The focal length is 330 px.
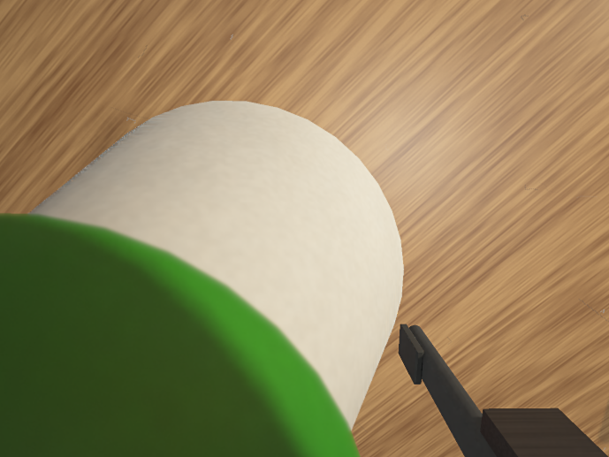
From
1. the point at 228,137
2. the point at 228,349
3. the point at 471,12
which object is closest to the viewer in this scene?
the point at 228,349

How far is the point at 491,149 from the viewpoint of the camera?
152mm

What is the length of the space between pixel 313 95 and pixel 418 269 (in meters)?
0.097

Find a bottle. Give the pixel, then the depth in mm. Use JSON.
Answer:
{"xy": [171, 332], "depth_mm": 9}

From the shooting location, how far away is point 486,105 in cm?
14.9

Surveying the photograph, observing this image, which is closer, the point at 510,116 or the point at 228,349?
the point at 228,349

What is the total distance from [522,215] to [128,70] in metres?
0.195

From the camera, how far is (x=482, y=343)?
6.68 inches

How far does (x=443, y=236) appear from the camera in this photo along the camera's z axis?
0.160 m

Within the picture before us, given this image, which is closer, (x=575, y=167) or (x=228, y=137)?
(x=228, y=137)

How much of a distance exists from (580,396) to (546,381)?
0.066ft

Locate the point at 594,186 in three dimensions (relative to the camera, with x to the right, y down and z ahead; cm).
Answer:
(13.4, -2.0, 15.4)

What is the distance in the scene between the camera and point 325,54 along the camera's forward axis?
147 millimetres

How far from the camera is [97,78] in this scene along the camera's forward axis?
151 millimetres

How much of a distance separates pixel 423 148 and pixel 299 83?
0.211 feet

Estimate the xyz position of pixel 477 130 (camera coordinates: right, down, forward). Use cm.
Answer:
(7.9, -4.5, 15.1)

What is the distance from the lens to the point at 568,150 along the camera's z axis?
15.1cm

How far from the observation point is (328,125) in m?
0.152
